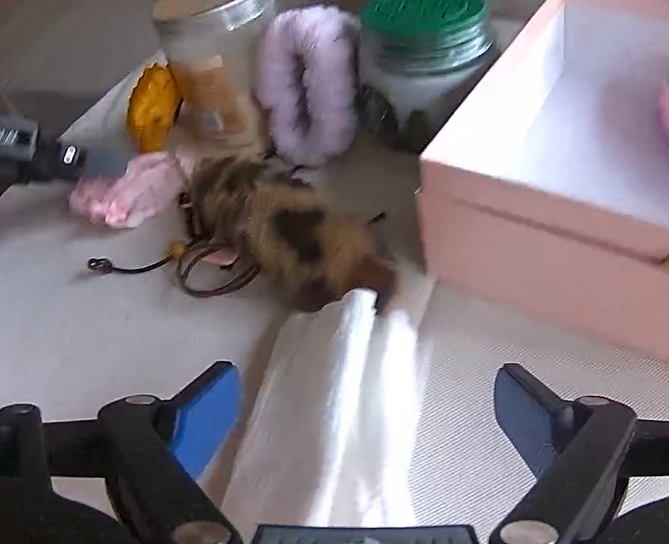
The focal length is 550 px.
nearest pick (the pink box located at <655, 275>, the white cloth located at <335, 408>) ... pink box
